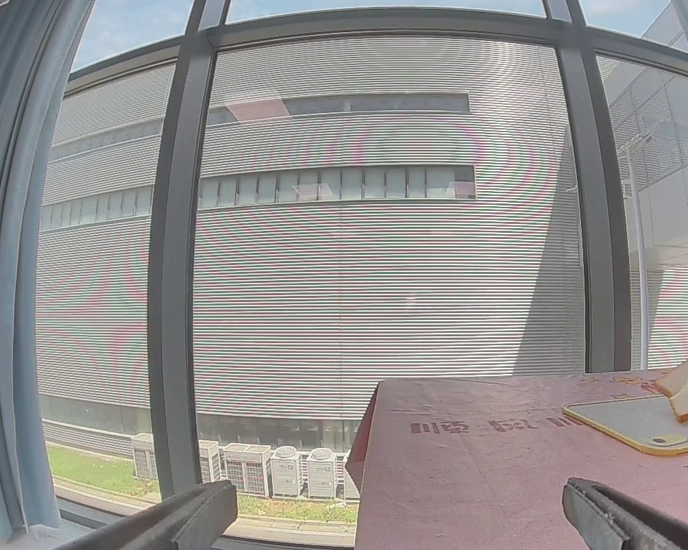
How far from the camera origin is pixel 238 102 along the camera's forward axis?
4.245 ft

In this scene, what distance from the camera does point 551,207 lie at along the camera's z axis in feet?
3.67

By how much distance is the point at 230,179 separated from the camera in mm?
1266

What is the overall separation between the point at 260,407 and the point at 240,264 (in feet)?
1.62

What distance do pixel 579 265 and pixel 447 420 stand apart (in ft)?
3.27

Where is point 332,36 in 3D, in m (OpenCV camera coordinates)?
(-0.061, -0.917, 1.262)

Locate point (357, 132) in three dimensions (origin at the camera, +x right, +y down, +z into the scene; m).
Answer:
(0.040, -0.496, 1.217)

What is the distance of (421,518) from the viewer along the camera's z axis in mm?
187

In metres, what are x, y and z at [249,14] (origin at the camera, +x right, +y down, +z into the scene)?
(-0.420, -1.107, 1.344)

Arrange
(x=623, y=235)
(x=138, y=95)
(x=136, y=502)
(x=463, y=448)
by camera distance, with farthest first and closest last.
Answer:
(x=138, y=95), (x=136, y=502), (x=623, y=235), (x=463, y=448)

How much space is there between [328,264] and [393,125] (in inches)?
20.86

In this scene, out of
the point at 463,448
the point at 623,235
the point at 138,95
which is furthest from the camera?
the point at 138,95

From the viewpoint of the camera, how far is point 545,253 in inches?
43.51

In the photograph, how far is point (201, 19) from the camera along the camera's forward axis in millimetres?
1195

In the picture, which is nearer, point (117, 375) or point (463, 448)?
point (463, 448)

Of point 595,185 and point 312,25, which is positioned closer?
point 595,185

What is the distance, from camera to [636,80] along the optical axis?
108.7 centimetres

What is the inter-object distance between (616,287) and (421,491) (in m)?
1.07

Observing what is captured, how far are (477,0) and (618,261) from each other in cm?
116.8

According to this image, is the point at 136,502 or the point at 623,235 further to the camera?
the point at 136,502

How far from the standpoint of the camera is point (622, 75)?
3.609 feet

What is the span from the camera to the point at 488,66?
118.4cm

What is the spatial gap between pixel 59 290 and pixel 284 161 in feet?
3.41
